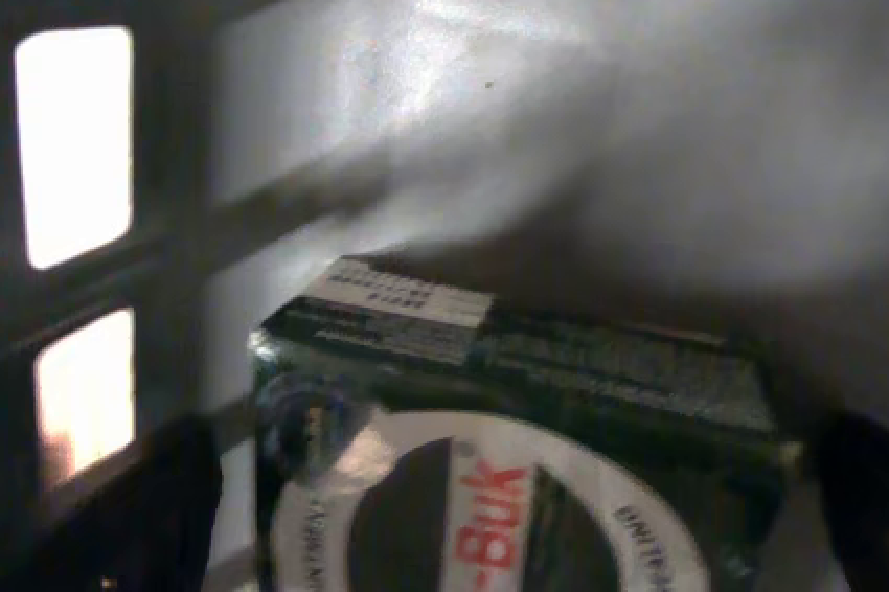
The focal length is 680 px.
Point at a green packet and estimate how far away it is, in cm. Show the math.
Pixel: (507, 446)
Opposite edges: (256, 425), (777, 425)
Apparent size = 777 - 256 = 521 px
True size ≈ 6.1 cm
Depth = focal length · true size / apparent size = 680 · 6.1 / 521 = 8.0 cm
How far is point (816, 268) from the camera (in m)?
0.09
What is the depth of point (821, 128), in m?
0.08
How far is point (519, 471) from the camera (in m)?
0.08
